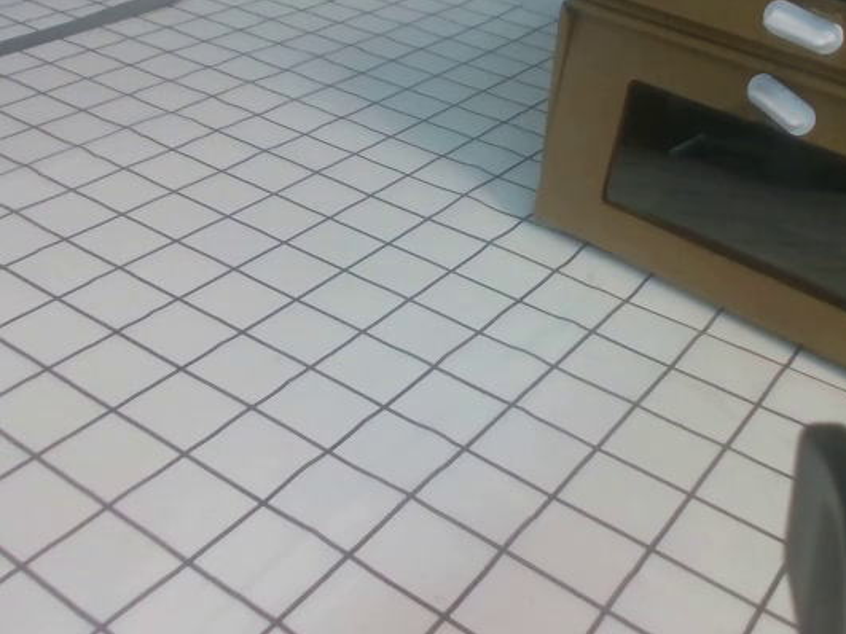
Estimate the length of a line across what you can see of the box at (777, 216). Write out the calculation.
Actual size ~ 13.5 cm
Edge pixels: (742, 315), (826, 81)
Size in the image = sqrt((826 - 742)**2 + (315 - 81)**2) = 249 px
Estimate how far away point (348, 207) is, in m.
0.617
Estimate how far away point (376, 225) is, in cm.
60.3
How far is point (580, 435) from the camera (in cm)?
45.5
